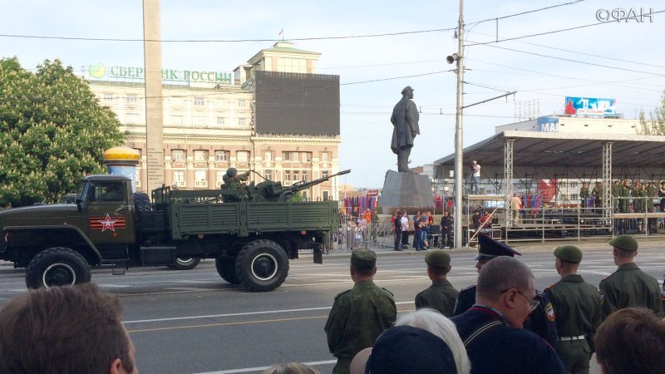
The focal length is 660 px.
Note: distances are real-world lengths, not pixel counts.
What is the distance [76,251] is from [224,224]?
3.11 metres

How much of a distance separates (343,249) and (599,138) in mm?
13055

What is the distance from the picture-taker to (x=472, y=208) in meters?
31.8

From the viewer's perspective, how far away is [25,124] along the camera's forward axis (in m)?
40.6

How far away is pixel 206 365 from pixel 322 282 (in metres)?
8.19

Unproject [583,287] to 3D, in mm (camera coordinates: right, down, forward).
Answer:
(2061, 821, 5438)

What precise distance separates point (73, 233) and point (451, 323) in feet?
42.0

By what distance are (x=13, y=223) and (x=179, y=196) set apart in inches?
134

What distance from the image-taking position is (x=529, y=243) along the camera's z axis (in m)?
29.6

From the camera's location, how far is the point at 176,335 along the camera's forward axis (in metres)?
9.67

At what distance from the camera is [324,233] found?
15625 millimetres

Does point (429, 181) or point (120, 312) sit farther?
point (429, 181)

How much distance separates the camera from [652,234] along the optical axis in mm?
33000

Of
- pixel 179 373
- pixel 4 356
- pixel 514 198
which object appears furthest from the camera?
pixel 514 198

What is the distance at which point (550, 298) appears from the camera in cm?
535

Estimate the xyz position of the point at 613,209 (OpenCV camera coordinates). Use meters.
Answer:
(13.25, 1.08, 31.23)

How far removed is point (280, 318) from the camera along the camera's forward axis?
1095 centimetres

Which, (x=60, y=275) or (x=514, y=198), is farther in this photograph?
(x=514, y=198)

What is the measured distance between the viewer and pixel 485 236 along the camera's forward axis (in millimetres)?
5059

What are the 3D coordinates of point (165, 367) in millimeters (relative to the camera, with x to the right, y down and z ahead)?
(-1967, 2134, 7832)

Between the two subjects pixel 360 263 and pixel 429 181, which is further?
pixel 429 181

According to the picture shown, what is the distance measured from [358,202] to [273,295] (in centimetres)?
3328

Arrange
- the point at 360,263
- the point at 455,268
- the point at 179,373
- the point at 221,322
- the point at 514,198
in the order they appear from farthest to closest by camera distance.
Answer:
the point at 514,198 > the point at 455,268 > the point at 221,322 > the point at 179,373 > the point at 360,263
